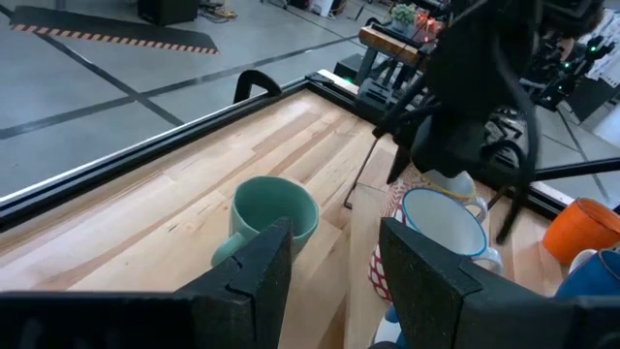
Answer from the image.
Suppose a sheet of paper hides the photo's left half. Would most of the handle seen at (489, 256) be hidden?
no

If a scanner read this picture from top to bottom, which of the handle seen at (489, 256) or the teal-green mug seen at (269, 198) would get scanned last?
the handle

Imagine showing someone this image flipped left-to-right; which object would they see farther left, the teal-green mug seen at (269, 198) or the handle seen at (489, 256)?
the handle

